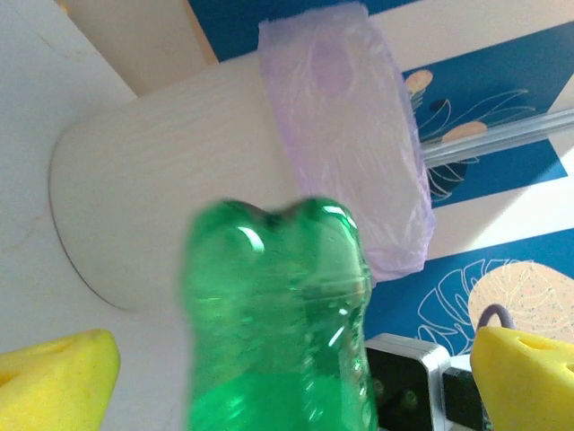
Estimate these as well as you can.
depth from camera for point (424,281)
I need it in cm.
73.0 cm
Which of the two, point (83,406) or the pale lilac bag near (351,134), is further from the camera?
The pale lilac bag near (351,134)
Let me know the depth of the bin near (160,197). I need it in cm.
27.9 cm
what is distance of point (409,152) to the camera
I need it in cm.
24.5 cm
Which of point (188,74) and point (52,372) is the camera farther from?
Point (188,74)
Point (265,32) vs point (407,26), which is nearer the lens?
Point (265,32)
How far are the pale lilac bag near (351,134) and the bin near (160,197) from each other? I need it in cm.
15.4 cm
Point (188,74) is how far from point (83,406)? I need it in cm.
52.0 cm
